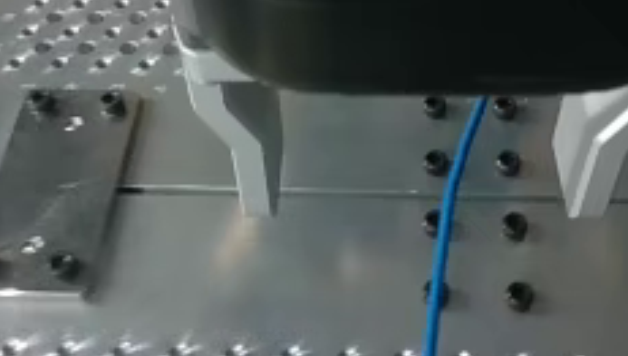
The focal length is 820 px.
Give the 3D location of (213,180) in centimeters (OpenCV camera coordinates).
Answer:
(-4.1, 0.1, 34.2)

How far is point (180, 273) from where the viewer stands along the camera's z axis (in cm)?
31.8

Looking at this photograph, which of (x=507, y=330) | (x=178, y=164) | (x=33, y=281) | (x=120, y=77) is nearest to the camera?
(x=507, y=330)

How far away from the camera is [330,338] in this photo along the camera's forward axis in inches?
11.70

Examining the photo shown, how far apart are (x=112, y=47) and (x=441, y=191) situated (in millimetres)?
171

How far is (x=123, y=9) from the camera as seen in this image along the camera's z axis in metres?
0.406

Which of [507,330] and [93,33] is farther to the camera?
[93,33]

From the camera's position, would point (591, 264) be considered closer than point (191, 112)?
Yes

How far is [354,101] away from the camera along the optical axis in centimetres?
36.2

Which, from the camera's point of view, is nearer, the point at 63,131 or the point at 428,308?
the point at 428,308

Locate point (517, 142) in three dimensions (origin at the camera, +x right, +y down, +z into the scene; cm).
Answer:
(8.6, -1.5, 34.2)

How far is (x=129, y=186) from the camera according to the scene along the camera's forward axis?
34.3 centimetres

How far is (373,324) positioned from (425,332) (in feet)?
0.068

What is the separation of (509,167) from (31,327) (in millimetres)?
192

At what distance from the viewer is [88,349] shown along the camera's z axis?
0.992 ft

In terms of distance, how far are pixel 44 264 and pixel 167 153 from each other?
0.068 metres

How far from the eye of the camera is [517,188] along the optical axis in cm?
32.9

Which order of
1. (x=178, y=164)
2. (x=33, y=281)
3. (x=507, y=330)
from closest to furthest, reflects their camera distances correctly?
(x=507, y=330), (x=33, y=281), (x=178, y=164)

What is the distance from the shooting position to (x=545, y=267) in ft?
1.008

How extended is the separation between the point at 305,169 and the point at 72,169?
3.77 inches

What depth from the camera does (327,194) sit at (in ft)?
1.096

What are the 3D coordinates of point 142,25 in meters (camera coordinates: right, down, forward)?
(-0.082, -0.073, 0.398)

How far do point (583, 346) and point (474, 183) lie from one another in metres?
0.078
